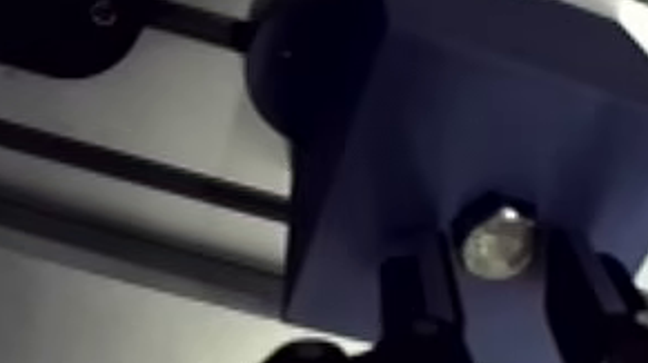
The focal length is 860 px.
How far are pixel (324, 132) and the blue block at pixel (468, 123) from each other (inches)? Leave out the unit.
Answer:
1.5
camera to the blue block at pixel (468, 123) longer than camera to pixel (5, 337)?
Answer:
No
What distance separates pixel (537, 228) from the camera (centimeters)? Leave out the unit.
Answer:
18.1
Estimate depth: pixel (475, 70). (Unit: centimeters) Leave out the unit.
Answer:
16.4
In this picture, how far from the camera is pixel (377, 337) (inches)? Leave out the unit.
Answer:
7.6
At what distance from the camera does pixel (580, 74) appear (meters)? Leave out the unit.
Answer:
0.171
